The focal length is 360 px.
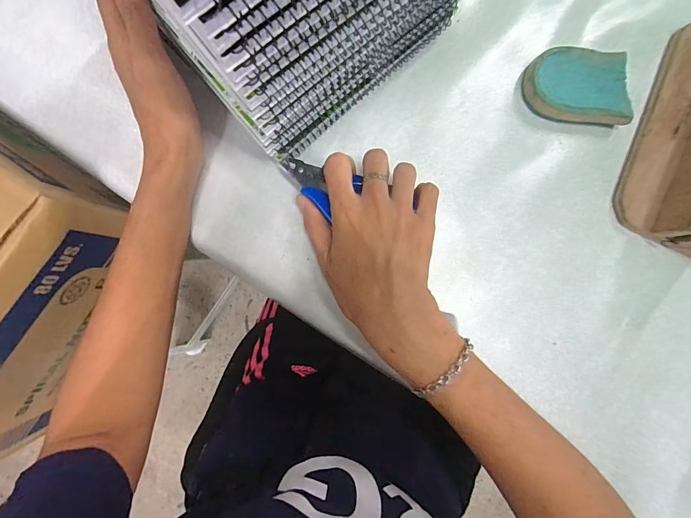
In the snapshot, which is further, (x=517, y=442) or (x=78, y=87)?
(x=78, y=87)

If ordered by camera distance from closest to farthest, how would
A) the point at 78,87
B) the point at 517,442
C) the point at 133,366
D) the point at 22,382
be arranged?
1. the point at 517,442
2. the point at 133,366
3. the point at 78,87
4. the point at 22,382

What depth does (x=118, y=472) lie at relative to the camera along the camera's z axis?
260mm

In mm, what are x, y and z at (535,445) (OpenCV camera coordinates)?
(124, 122, 235)

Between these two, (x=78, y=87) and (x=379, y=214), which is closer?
(x=379, y=214)

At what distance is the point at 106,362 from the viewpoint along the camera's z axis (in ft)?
0.866

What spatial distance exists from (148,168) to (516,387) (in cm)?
34.0

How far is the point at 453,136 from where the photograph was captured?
1.021ft

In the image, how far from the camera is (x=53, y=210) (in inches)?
10.58

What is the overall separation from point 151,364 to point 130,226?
4.40 inches

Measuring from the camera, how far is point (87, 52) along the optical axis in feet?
0.998

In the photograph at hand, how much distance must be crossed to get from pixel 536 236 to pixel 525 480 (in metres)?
0.188

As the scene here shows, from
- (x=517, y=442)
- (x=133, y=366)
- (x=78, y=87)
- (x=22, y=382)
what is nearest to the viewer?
(x=517, y=442)

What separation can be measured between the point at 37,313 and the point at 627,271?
52.1 centimetres

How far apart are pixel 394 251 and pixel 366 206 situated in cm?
4.0

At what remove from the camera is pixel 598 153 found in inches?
12.52

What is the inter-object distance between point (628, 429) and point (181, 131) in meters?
0.429

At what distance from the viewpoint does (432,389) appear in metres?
0.230

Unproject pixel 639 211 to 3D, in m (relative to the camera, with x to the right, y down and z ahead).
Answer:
(0.253, -0.040, 0.308)

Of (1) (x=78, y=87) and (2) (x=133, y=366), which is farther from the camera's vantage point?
(1) (x=78, y=87)

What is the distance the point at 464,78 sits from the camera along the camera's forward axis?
316 millimetres

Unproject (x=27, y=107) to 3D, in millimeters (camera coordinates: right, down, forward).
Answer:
(-265, -126, 298)

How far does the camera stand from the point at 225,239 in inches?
11.94
